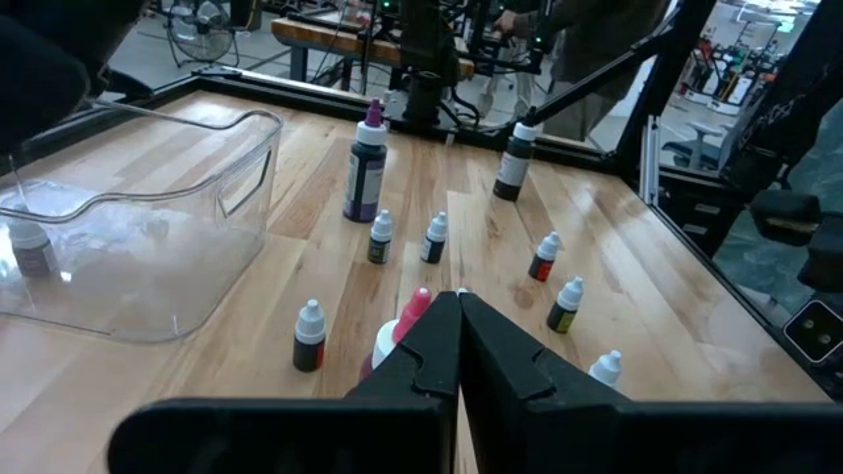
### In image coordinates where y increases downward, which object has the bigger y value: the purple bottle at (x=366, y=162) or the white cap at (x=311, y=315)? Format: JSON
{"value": "the white cap"}

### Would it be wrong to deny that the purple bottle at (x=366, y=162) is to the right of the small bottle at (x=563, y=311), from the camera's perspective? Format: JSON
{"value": "no"}

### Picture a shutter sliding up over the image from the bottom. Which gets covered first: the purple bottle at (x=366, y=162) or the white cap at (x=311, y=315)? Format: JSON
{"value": "the white cap"}

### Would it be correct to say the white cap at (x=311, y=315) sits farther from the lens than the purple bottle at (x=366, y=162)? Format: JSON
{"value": "no"}

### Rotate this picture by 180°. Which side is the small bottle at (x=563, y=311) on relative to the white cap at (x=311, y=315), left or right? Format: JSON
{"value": "left"}

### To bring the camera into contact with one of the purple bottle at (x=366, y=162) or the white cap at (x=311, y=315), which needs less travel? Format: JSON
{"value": "the white cap"}

